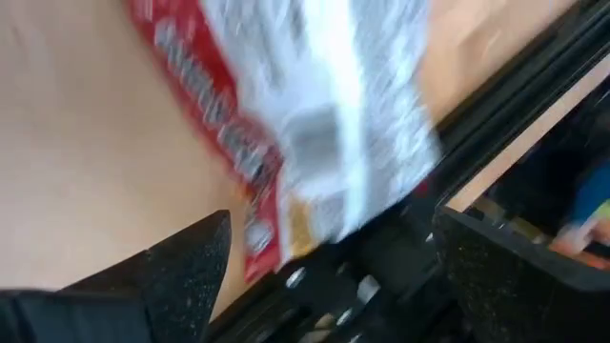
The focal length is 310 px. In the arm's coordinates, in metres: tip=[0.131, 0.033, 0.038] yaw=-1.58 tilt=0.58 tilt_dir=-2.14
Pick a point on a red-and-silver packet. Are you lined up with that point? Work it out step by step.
Red-and-silver packet: pixel (315, 114)
Where the gripper would land: (301, 183)
Offset right in the image ~ 0.008 m
Offset up in the image ~ 0.027 m
Image right, in the arm's axes = (cos(yaw), sin(yaw)) = (cos(-1.58), sin(-1.58)) = (-0.009, -1.000)
Image up, in the arm's axes = (-sin(yaw), cos(yaw)) = (1.000, -0.009)
Move = offset right * image right + offset up * image up = 0.008 * (-0.009, -1.000) + 0.027 * (1.000, -0.009) = (0.027, -0.008) m
New position = tip + move = (0.131, 0.033) + (0.027, -0.008) = (0.158, 0.025) m
Distance to move = sqrt(0.027**2 + (-0.008)**2) = 0.028 m
Lined up (within 0.02 m)? 0.028 >= 0.02, so no
